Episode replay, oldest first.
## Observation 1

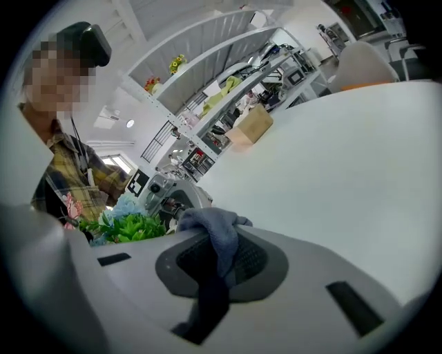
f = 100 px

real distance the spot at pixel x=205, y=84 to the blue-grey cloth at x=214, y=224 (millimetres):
1580
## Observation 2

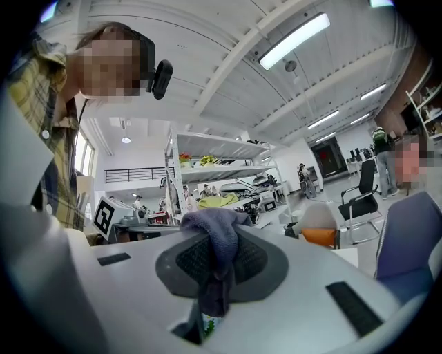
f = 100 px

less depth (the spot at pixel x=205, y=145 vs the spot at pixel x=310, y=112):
spot at pixel x=205, y=145
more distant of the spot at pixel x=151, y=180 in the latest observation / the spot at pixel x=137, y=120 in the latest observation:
spot at pixel x=151, y=180 in the latest observation
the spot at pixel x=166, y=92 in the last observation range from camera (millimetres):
1380
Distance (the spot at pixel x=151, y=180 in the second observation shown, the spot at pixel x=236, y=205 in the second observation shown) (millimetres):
6811
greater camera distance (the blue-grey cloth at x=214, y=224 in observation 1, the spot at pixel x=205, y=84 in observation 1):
spot at pixel x=205, y=84 in observation 1
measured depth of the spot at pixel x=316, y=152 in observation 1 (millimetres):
124
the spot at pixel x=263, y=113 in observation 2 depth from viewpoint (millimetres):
2523
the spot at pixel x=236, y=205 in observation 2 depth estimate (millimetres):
1134
